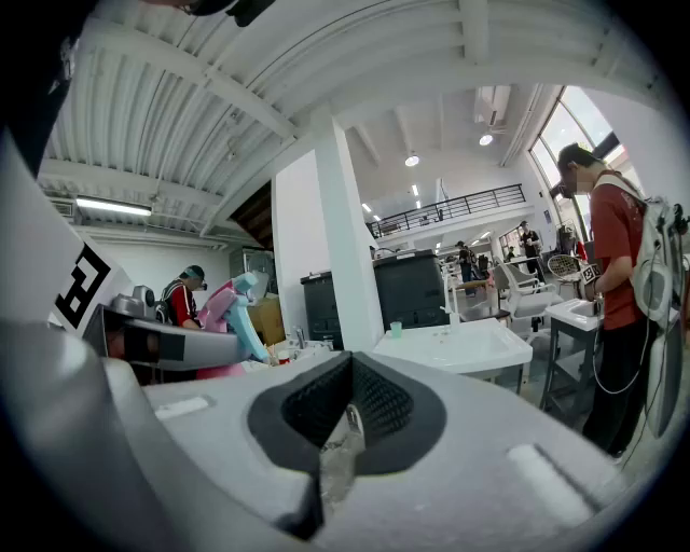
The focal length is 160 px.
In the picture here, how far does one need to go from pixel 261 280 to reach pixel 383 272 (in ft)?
6.385

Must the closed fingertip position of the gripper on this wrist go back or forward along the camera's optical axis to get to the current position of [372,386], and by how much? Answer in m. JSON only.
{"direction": "back", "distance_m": 0.026}

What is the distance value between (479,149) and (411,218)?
3831mm

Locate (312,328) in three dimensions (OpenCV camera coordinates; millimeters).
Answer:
(-357, 563, 1584)

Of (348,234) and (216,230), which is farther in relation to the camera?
(216,230)

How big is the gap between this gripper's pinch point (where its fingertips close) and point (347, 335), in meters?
0.999

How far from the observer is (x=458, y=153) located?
4.510m

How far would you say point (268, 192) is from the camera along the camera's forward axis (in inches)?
84.21

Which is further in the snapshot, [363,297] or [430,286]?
[430,286]

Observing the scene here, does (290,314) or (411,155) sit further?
(411,155)

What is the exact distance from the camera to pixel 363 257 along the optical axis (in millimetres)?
1077

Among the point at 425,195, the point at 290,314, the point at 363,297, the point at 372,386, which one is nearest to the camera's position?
the point at 372,386

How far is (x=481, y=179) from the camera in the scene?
4.443 m

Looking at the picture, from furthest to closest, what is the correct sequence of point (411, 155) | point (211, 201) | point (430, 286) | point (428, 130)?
1. point (411, 155)
2. point (428, 130)
3. point (211, 201)
4. point (430, 286)

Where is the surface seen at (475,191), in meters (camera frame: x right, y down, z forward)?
(4.651, -2.949, 4.636)

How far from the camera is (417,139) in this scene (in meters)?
4.192

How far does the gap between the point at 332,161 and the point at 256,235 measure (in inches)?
99.21

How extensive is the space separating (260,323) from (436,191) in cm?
694.2

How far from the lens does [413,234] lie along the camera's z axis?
5816mm

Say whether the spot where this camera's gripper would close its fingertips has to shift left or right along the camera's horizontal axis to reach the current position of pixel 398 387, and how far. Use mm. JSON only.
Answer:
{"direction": "right", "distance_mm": 30}

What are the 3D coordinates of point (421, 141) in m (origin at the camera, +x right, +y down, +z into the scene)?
(2.445, -4.359, 4.287)

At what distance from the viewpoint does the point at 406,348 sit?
2.658ft

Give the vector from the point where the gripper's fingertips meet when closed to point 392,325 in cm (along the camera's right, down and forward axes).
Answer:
(30.7, 29.2, 92.0)

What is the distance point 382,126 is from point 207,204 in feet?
15.713

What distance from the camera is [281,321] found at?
170.2 centimetres

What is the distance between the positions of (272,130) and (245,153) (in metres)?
0.476

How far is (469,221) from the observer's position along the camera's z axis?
497.4 centimetres
